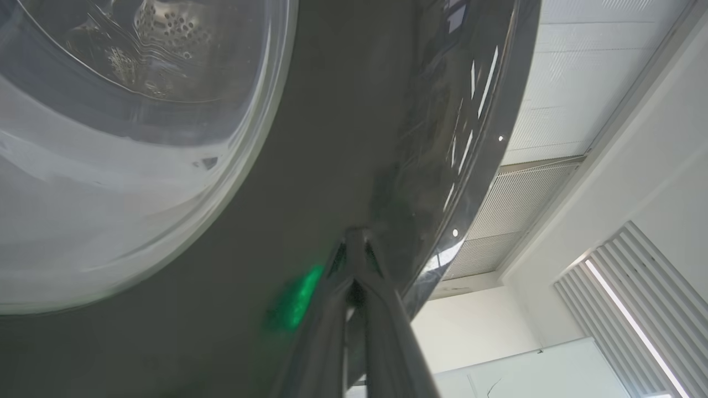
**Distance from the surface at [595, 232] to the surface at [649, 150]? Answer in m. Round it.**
0.68

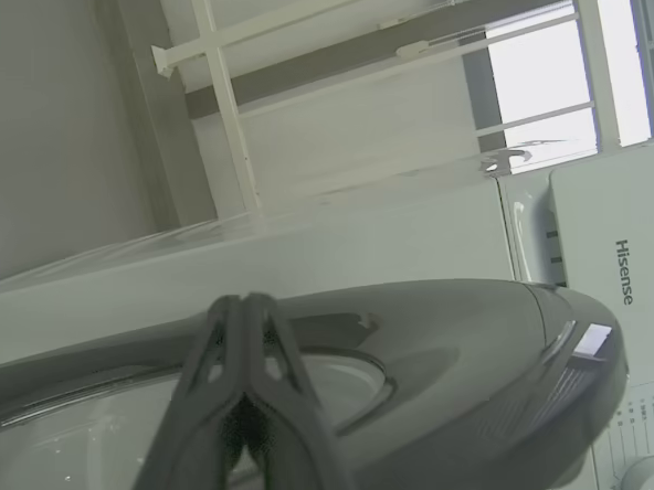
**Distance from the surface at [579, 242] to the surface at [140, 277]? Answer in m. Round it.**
0.37

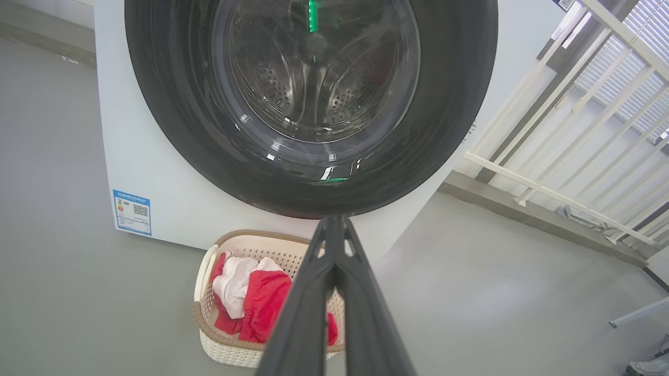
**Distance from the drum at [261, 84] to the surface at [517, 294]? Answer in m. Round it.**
1.17

